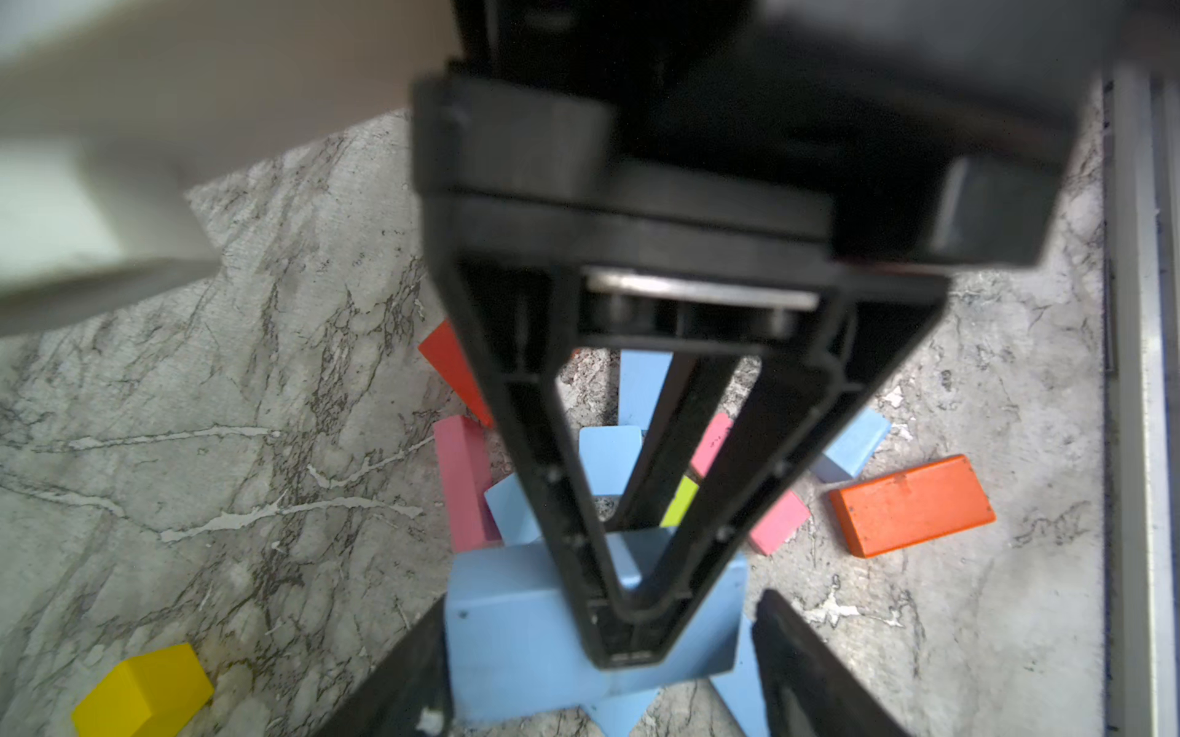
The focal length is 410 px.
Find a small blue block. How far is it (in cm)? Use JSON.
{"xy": [850, 451], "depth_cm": 17.9}
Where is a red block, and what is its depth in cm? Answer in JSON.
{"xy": [464, 467], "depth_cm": 19.4}
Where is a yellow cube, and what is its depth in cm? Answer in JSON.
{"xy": [157, 689], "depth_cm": 18.6}
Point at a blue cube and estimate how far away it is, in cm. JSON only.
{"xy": [641, 390], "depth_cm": 20.9}
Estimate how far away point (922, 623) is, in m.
0.18
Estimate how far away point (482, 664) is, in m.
0.08
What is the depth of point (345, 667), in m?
0.20
